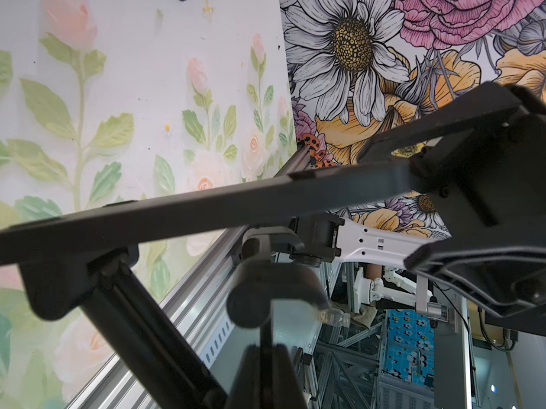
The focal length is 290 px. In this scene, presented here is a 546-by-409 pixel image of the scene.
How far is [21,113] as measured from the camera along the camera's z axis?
8.34 inches

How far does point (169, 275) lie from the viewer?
1.167ft

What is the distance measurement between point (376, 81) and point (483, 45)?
19.6cm

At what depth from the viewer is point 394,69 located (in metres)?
0.622

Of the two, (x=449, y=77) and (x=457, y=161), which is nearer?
(x=457, y=161)

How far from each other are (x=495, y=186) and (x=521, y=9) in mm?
556

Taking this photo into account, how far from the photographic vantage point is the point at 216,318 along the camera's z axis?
1.469ft

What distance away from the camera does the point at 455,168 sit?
0.173 m

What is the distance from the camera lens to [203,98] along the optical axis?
392 millimetres

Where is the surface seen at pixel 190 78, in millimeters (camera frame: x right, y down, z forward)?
(-106, -151, 368)

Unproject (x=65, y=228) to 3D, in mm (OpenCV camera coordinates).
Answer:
(-55, 6, 76)

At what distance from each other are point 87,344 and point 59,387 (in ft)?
0.113

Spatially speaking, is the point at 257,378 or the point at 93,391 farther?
the point at 93,391

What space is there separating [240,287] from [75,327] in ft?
0.842

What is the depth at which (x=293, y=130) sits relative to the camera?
68.4cm

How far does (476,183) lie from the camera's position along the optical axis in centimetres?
16.7

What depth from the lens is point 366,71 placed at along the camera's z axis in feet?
2.112

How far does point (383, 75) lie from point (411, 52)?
66 mm

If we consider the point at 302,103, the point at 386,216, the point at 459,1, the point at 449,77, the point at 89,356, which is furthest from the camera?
the point at 386,216

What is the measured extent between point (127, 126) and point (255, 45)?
309 millimetres

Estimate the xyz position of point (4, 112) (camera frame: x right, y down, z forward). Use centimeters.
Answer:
(-19.1, -6.1, 20.3)

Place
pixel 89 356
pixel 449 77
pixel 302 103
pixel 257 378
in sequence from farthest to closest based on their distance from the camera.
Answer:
pixel 302 103 → pixel 449 77 → pixel 89 356 → pixel 257 378

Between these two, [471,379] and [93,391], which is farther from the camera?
[471,379]
